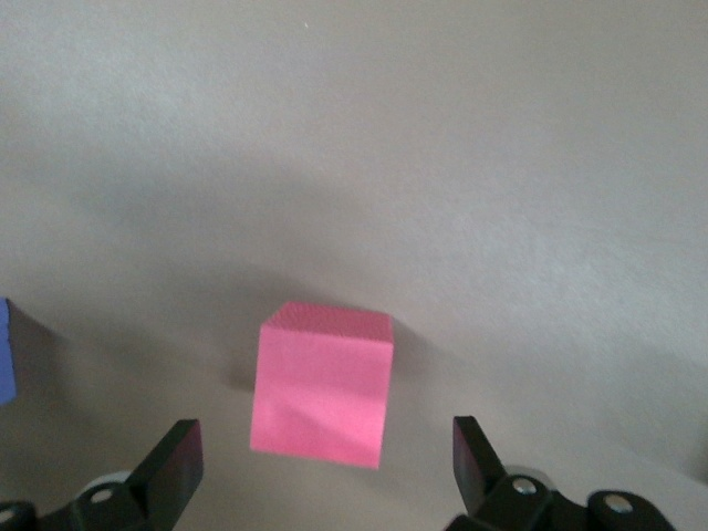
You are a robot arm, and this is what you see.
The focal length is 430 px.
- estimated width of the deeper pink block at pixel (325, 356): 2.3in
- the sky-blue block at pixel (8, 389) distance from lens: 9.9in
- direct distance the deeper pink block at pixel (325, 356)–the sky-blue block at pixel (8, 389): 8.1in
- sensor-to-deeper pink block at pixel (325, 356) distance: 7.4in
